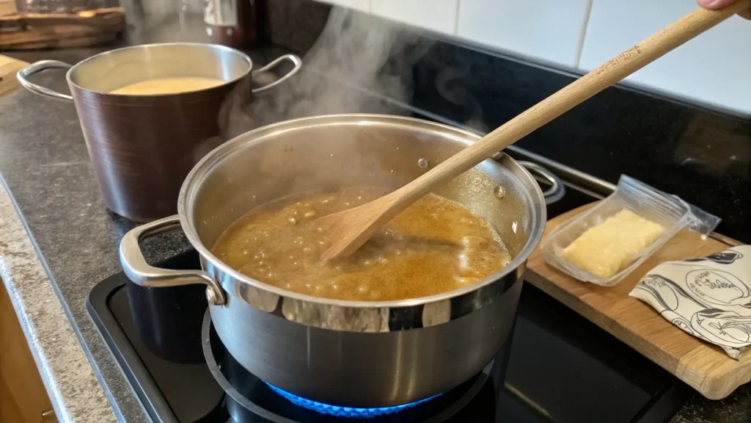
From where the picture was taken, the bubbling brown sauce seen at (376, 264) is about 58.4 centimetres away.
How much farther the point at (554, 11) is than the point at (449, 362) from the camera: 22.8 centimetres.
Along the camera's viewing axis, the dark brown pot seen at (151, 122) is 63.1 centimetres out.
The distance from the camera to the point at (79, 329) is 57.9 centimetres.
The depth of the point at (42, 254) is 65.5 centimetres.
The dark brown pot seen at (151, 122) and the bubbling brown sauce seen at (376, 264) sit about 22.8 centimetres from each other.
